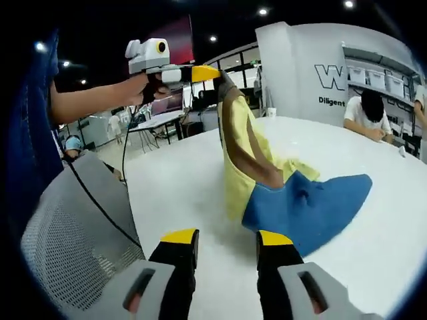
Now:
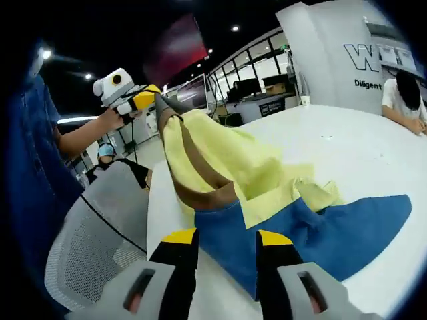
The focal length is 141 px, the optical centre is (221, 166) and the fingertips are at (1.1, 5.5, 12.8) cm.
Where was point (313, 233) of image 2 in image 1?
[309, 199]
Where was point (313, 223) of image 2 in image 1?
[310, 190]
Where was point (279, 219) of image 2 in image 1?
[284, 189]
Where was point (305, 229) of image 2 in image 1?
[304, 197]
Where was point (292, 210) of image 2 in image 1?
[293, 181]
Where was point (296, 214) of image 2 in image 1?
[296, 184]
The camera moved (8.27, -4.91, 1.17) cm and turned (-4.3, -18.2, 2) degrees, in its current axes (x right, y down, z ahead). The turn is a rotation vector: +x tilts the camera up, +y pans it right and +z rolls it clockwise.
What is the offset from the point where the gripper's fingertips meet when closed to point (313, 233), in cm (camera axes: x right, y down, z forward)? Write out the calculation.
Same point in image 1: (309, 199)
Lens distortion: significant, but it mostly cancels in the depth
Corrected for the turn = (309, 199) rotated by (4.3, 18.2, -2) degrees = (389, 192)
Shift in x = 389 - 313 = 76 px
Pixels from centre = 389 - 221 = 168 px
Depth = (focal length · move right - pixels from centre · move ahead) / shift = (141 · 8.27 - 168 · 1.17) / 76 = (1166.07 - 196.56) / 76 = 969.51 / 76 = 12.8 cm
Right of the camera ≈ 11.1 cm
Down from the camera ≈ 8.0 cm
Offset = (right, down, depth) - fingertips = (11.1, 8.0, 12.8) - (1.1, 5.5, 12.8) = (10.0, 2.5, 0.0) cm
Between the fingers? no
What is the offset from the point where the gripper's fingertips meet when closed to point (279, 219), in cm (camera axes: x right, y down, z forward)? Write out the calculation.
Same point in image 1: (284, 189)
Lens distortion: significant, but it mostly cancels in the depth
Corrected for the turn = (284, 189) rotated by (4.3, 18.2, -2) degrees = (349, 179)
Shift in x = 349 - 279 = 70 px
Pixels from centre = 349 - 221 = 128 px
Depth = (focal length · move right - pixels from centre · move ahead) / shift = (141 · 8.27 - 128 · 1.17) / 70 = (1166.07 - 149.76) / 70 = 1016.31 / 70 = 14.5 cm
Right of the camera ≈ 6.8 cm
Down from the camera ≈ 6.1 cm
Offset = (right, down, depth) - fingertips = (6.8, 6.1, 14.5) - (1.1, 5.5, 12.8) = (5.7, 0.6, 1.7) cm
Between the fingers? no
